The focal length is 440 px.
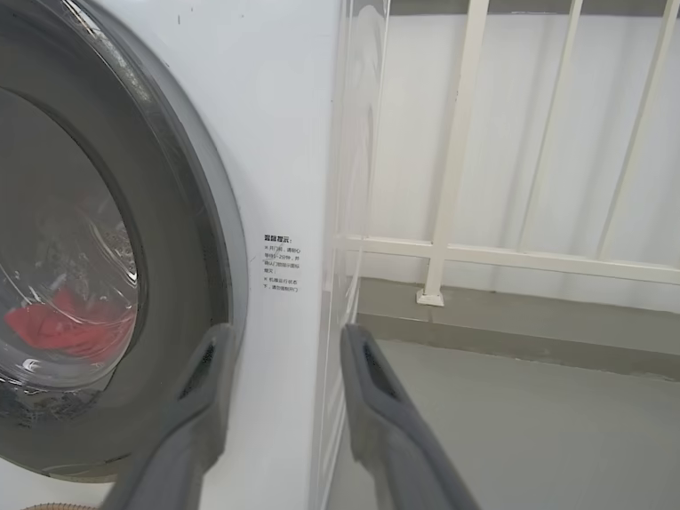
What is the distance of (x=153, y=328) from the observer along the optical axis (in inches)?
13.90

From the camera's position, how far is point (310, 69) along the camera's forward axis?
12.00 inches

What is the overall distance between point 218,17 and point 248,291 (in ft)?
0.657

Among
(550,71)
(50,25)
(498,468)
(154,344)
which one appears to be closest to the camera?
(50,25)

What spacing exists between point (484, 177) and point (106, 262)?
113.5 centimetres

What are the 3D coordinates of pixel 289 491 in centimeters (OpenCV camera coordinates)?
(-5.1, 24.3, 42.2)

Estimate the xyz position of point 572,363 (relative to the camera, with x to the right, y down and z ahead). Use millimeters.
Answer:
(591, 283, 1189)

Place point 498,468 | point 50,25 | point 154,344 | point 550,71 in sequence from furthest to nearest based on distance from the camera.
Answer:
point 550,71
point 498,468
point 154,344
point 50,25

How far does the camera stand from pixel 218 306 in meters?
0.320

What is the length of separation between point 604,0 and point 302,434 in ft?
4.198

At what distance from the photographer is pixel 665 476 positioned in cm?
83.2

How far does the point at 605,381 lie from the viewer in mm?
1131

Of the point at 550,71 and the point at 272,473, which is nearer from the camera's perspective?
the point at 272,473

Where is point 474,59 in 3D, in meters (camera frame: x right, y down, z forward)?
(0.315, -0.468, 1.162)

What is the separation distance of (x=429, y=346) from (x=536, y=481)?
477 mm

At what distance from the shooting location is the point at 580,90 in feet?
4.072

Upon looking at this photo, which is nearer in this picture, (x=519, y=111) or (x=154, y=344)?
(x=154, y=344)

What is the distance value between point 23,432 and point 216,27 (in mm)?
450

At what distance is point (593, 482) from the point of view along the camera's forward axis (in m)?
0.801

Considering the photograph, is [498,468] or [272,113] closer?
[272,113]

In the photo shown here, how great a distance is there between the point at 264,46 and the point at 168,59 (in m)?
0.073

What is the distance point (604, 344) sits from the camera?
1.177 meters

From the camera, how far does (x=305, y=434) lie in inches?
15.62
